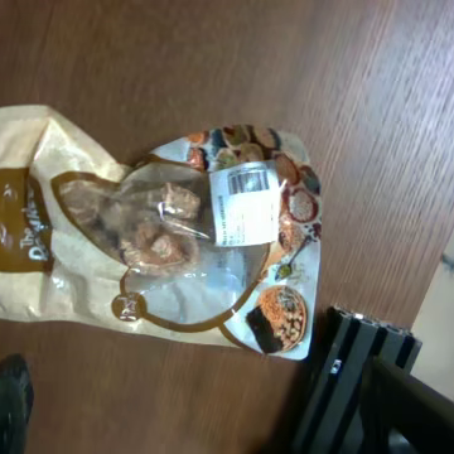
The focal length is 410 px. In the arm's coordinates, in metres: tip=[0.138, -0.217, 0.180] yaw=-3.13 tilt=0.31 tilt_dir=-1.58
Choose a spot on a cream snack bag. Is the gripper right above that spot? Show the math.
Cream snack bag: pixel (165, 250)
Spot straight below the gripper: (196, 251)
Gap right in the picture: about -0.018 m
Gap up in the picture: about 0.001 m
Picture right, in the arm's axes = (cos(yaw), sin(yaw)) = (cos(-3.13), sin(-3.13)) = (-1.000, -0.012)
Picture up, in the arm's axes = (-sin(yaw), cos(yaw)) = (0.012, -1.000)
Move = gap right * picture right + gap up * picture up = -0.018 * (-1.000, -0.012) + 0.001 * (0.012, -1.000) = (0.018, -0.001) m
Target = tip + move = (0.138, -0.217) + (0.018, -0.001) = (0.156, -0.218) m
Length of the move = sqrt(0.018^2 + (-0.001)^2) = 0.018 m
Lined up (within 0.02 m)? 0.018 < 0.02, so yes
